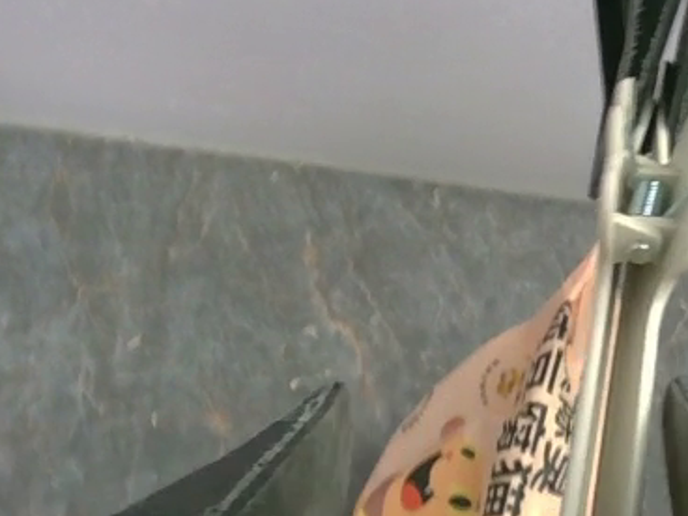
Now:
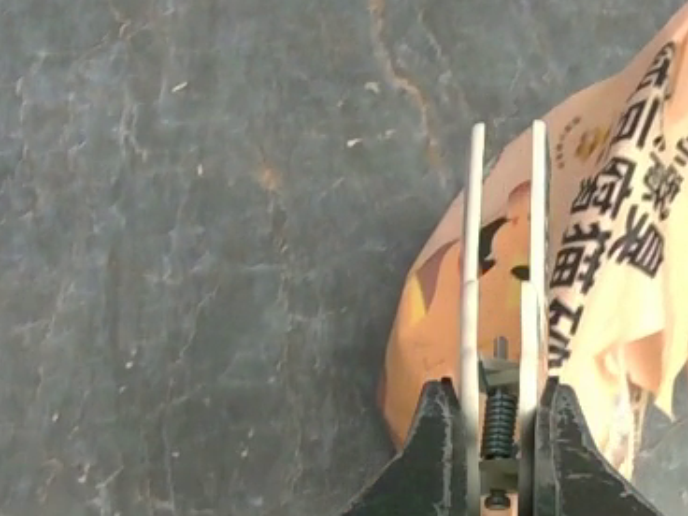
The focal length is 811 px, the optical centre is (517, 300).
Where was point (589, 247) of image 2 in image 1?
[514, 482]
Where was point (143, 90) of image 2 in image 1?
[99, 348]
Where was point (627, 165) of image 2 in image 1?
[540, 408]
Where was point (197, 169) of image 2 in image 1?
[151, 418]
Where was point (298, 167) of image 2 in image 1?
[245, 410]
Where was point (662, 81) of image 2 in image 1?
[563, 333]
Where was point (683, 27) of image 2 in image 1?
[576, 287]
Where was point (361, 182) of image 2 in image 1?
hidden
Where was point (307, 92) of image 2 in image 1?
[251, 340]
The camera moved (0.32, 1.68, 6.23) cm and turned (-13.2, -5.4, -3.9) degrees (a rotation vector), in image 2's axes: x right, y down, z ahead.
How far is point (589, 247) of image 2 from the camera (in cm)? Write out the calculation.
Same point in image 1: (514, 482)
Lens distortion: small
Corrected for the turn = (514, 482) rotated by (13.2, 5.4, 3.9) degrees = (584, 294)
Parallax in y = 294 - 247 = 47 px
Pixels from centre = 294 - 300 = -6 px
Depth = (focal length * move down - pixels from centre * move ahead) / parallax = (811 * 1.68 - (-6) * 6.23) / 47 = (1362.48 - (-37.38)) / 47 = 1399.86 / 47 = 29.8 cm
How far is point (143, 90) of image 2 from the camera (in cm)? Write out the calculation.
Same point in image 1: (99, 348)
Lens distortion: small
Corrected for the turn = (99, 348) rotated by (13.2, 5.4, 3.9) degrees = (190, 136)
Parallax in x = 190 - 143 = 47 px
Pixels from centre = 190 - 517 = -327 px
Depth = (focal length * move right - pixels from centre * move ahead) / parallax = (811 * 0.32 - (-327) * 6.23) / 47 = (259.52 - (-2037.21)) / 47 = 2296.73 / 47 = 48.9 cm
